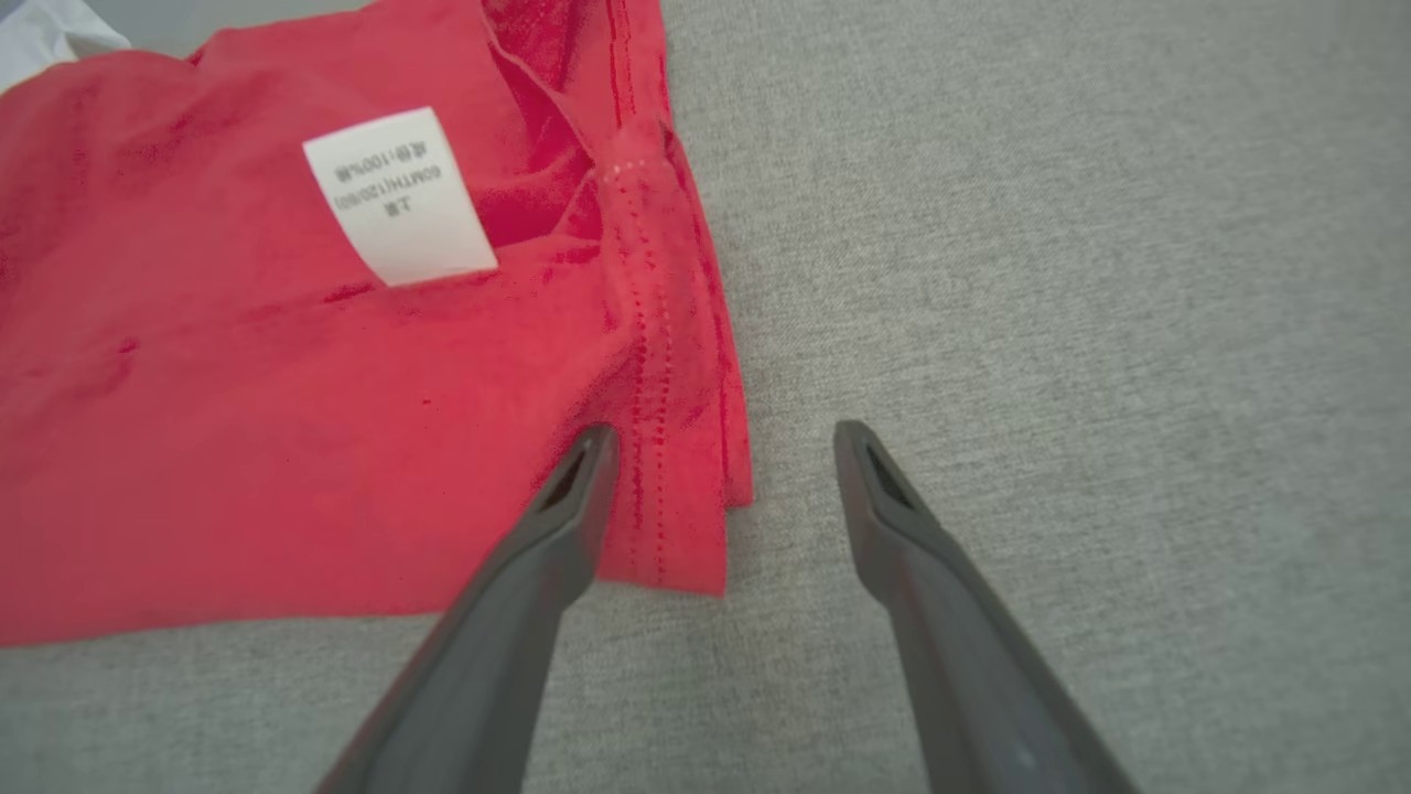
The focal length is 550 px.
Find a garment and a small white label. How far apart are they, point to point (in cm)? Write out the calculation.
Garment: pixel (287, 426), depth ≈ 13.5 cm
Small white label: pixel (384, 161), depth ≈ 10.5 cm
Gap across the image ≈ 6.8 cm
Depth gap = 13.5 − 10.5 = 3.0 cm
Straight-line distance = √(gap across the image² + depth gap²) = √(6.8² + 3.0²) = 7.4 cm
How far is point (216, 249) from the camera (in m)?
0.161
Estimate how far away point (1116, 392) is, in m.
0.119
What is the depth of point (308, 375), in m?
0.141
